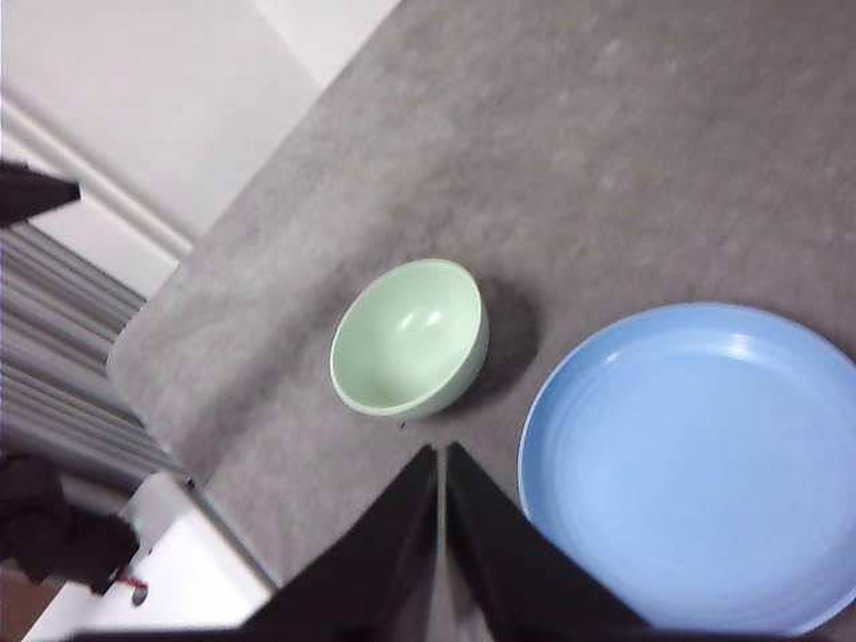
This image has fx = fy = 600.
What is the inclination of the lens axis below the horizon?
45°
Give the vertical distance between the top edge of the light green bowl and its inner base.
0.047 meters
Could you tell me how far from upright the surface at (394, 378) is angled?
64°
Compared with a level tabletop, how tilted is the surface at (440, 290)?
53°
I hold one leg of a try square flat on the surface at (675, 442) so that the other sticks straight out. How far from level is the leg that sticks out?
88°
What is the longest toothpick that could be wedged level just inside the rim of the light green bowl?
0.133 meters
